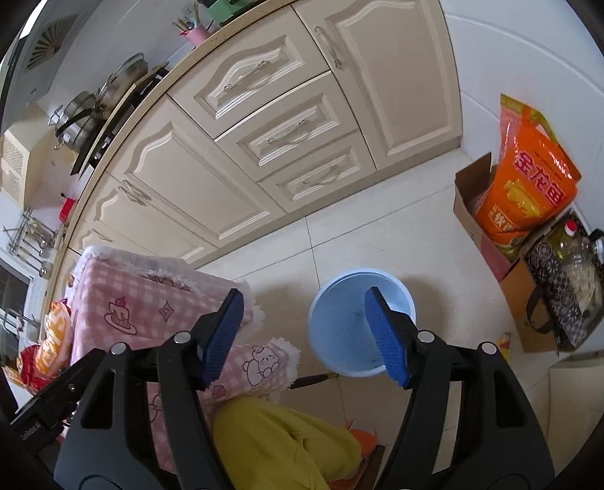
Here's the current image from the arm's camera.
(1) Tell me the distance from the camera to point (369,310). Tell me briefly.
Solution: About 0.110 meters from the camera.
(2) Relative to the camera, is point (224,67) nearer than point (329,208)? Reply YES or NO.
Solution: YES.
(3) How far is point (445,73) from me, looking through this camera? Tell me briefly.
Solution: 0.522 meters, roughly.
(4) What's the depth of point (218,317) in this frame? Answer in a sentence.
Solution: That's 0.090 meters.
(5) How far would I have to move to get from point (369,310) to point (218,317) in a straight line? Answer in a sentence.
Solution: I'd say 0.073 meters.
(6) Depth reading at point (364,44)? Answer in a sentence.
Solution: That's 0.461 meters.
